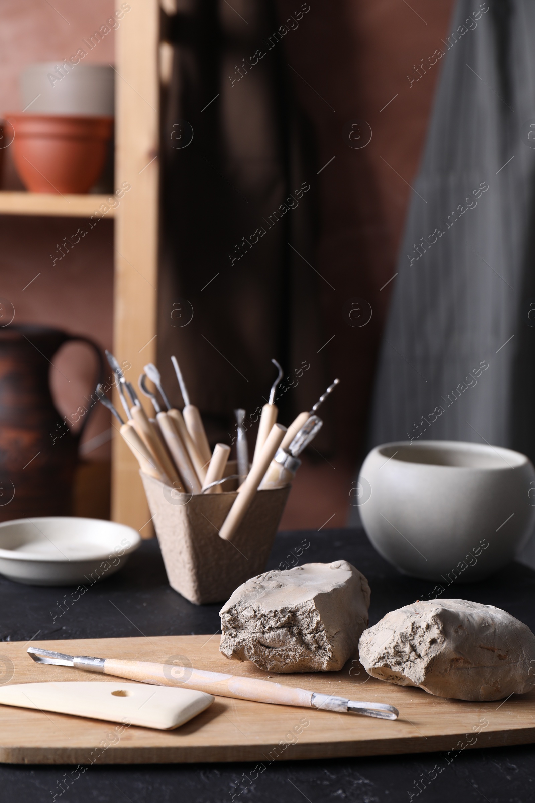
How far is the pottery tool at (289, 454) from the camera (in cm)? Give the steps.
Edges: (313, 414), (273, 489)
Physical size across the view ~ 5.7 cm
Apparent size = sqrt((313 - 273)**2 + (489 - 414)**2) = 85 px
Focal length ~ 1900 px
Distance = focal length * physical size / apparent size = 1900 * 5.7 / 85 = 127.4 cm
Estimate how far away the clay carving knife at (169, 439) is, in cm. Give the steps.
Edges: (143, 374), (197, 494)
Physical size across the view ~ 9.0 cm
Apparent size = sqrt((197 - 143)**2 + (494 - 374)**2) = 132 px
Distance = focal length * physical size / apparent size = 1900 * 9.0 / 132 = 129.5 cm
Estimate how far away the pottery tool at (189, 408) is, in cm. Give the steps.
Edges: (173, 356), (206, 463)
Physical size across the view ~ 7.7 cm
Apparent size = sqrt((206 - 173)**2 + (463 - 356)**2) = 112 px
Distance = focal length * physical size / apparent size = 1900 * 7.7 / 112 = 130.6 cm
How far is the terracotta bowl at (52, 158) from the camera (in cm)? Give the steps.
Edges: (6, 119), (112, 119)
Physical size across the view ~ 9.1 cm
Apparent size = 112 - 6 = 106 px
Distance = focal length * physical size / apparent size = 1900 * 9.1 / 106 = 163.1 cm
